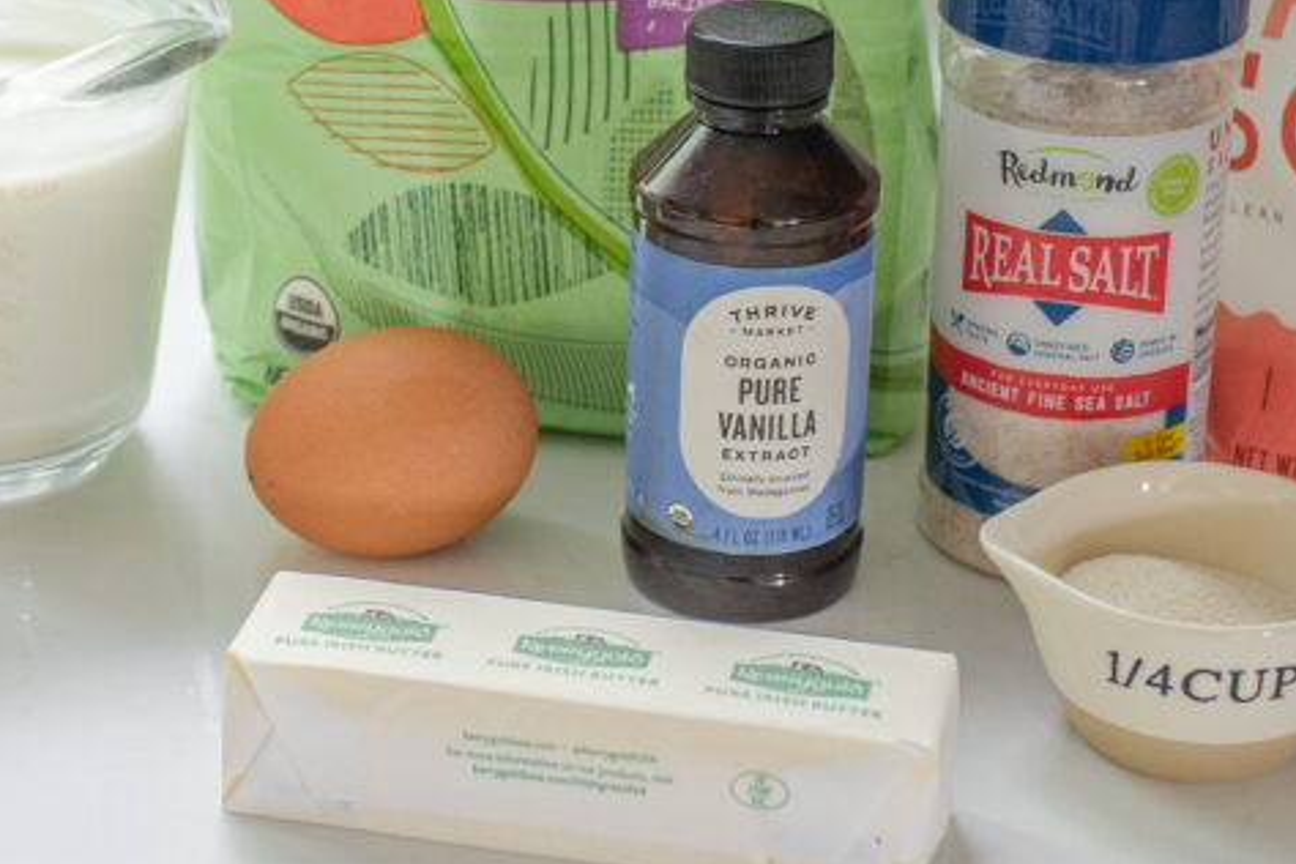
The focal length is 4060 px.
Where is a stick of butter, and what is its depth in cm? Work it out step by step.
Location: (589, 734)
Edge pixels: (231, 687), (941, 777)
Span in the image = sqrt((941 - 231)^2 + (777 - 687)^2) = 716 px
True span: about 12.0 cm
Depth = focal length * true span / span in the image = 4060 * 12.0 / 716 = 68.0 cm
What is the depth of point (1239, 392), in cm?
79.0
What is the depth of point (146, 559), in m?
0.773
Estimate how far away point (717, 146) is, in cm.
71.8
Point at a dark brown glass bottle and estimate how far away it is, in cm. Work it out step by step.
Location: (747, 326)
Edge pixels: (742, 619), (758, 1)
Span in the image = sqrt((758 - 742)^2 + (619 - 1)^2) = 618 px
True span: about 10.9 cm
Depth = focal length * true span / span in the image = 4060 * 10.9 / 618 = 71.6 cm
